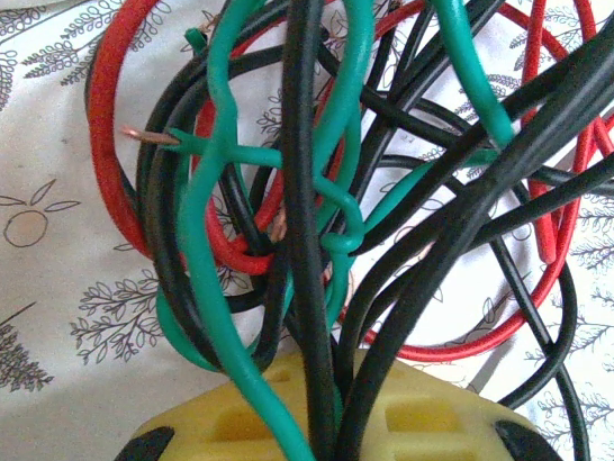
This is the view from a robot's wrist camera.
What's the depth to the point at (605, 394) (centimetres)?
about 10.8 centimetres
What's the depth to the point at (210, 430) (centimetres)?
about 7.0 centimetres
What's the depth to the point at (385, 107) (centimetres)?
about 9.5 centimetres
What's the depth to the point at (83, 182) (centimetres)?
about 10.0 centimetres
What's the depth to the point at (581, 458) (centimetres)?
about 9.6 centimetres
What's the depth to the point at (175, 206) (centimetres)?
about 7.9 centimetres
